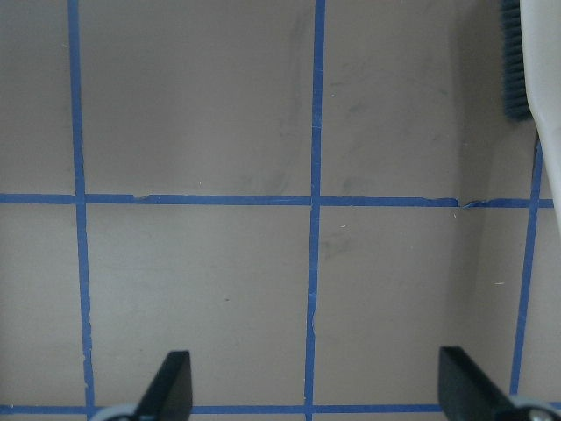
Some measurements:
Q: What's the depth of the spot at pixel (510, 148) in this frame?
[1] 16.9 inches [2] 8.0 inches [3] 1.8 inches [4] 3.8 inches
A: 1
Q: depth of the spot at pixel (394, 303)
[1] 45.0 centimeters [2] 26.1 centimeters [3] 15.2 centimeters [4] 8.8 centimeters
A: 1
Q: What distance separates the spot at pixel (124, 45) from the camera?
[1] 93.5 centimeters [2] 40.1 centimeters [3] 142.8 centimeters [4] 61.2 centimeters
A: 2
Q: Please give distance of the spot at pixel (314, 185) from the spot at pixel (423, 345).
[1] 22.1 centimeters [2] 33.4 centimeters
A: 1
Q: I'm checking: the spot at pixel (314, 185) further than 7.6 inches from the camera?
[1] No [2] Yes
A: 2
